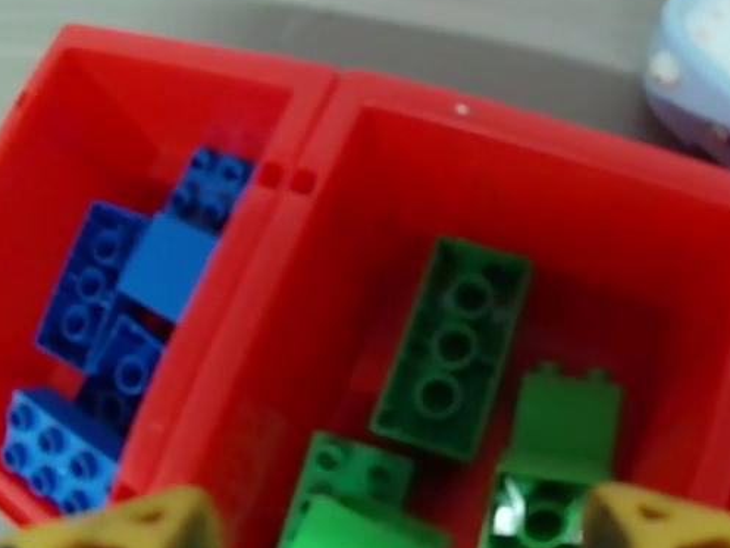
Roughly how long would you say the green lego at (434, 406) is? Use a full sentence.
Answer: The physical length of the green lego at (434, 406) comes to roughly 6cm.
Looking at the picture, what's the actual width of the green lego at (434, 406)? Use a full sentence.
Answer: The green lego at (434, 406) measures 3cm across.
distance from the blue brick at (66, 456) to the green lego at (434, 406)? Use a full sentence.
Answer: The real-world distance between the blue brick at (66, 456) and the green lego at (434, 406) is approximately 12cm.
